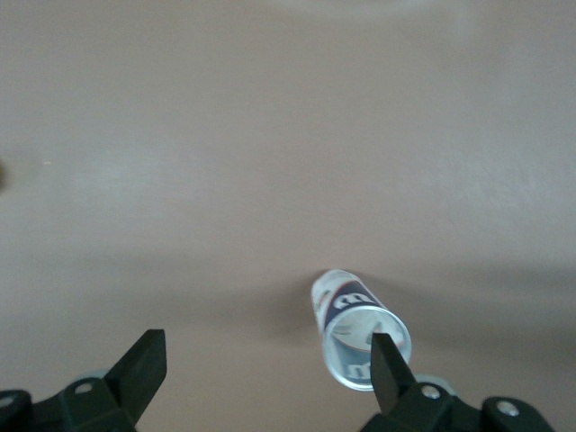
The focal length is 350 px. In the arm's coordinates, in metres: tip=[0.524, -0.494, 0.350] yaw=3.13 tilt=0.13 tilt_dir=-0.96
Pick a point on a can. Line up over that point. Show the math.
Can: at (348, 312)
Going straight down, the gripper lands at: (303, 266)
Offset right in the picture: about 0.050 m
Offset up in the picture: about -0.022 m
Picture right, in the arm's axes = (cos(yaw), sin(yaw)) = (cos(3.13), sin(3.13)) = (-1.000, 0.012)
Picture up, in the arm's axes = (-sin(yaw), cos(yaw)) = (-0.012, -1.000)
Move = offset right * picture right + offset up * picture up = 0.050 * (-1.000, 0.012) + (-0.022) * (-0.012, -1.000) = (-0.050, 0.023) m
Goal = tip + move = (0.524, -0.494) + (-0.050, 0.023) = (0.474, -0.471) m
Length of the move = sqrt((-0.050)^2 + 0.023^2) = 0.055 m
Lined up already (within 0.02 m)? 0.055 >= 0.02, so no
